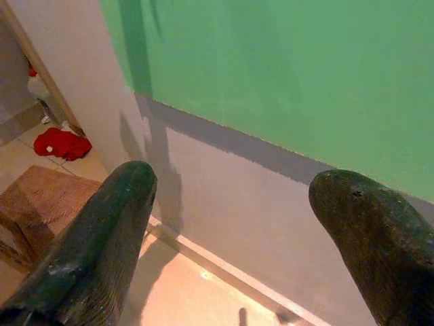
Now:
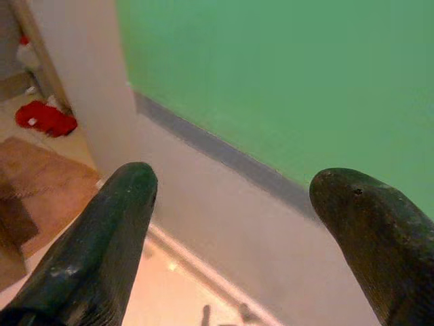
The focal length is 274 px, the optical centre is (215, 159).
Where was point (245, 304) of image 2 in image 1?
[284, 305]
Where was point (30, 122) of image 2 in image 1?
[48, 149]
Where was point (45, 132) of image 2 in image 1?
[63, 156]
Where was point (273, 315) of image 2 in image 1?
[316, 314]
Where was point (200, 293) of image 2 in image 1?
[234, 297]
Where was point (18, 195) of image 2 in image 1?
[44, 221]
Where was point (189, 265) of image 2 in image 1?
[220, 270]
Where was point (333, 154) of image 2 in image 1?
[357, 117]
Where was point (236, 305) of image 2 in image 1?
[273, 307]
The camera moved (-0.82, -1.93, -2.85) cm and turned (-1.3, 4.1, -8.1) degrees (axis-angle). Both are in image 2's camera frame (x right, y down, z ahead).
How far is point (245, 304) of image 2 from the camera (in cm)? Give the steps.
Match in image 1: (284, 305)
Lens distortion: small
Corrected for the turn = (284, 305) rotated by (1.3, -4.1, 8.1) degrees = (243, 302)
Shift in x = 243 - 245 = -2 px, too small to triangulate
Depth by eye ~ 69.5 cm
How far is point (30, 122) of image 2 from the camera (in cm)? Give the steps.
Match in image 1: (48, 149)
Lens distortion: small
Corrected for the turn = (48, 149) rotated by (1.3, -4.1, 8.1) degrees = (23, 116)
Shift in x = 23 - 30 = -7 px, too small to triangulate
Depth by eye ~ 107.9 cm
